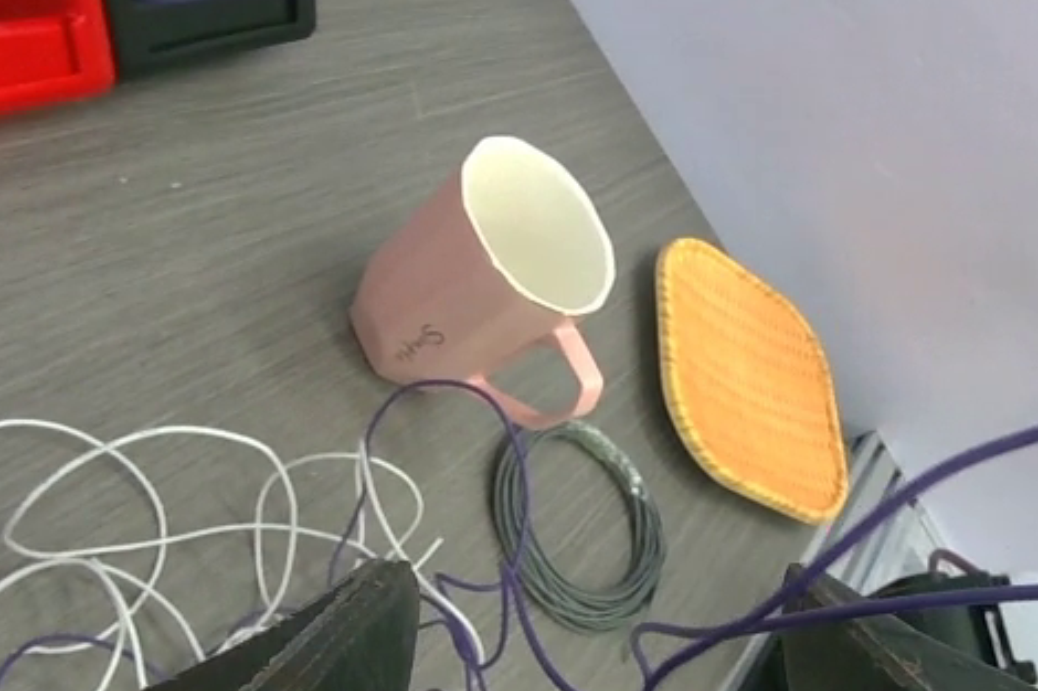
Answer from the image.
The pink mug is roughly 9.1 cm across.
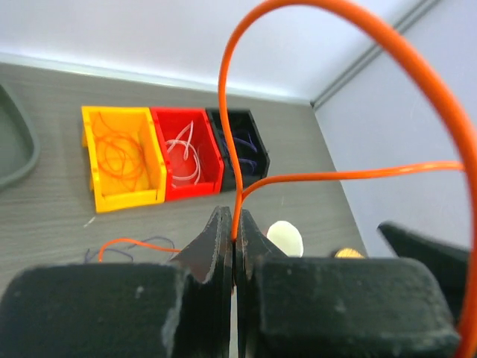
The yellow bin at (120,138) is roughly 11.7 cm across.
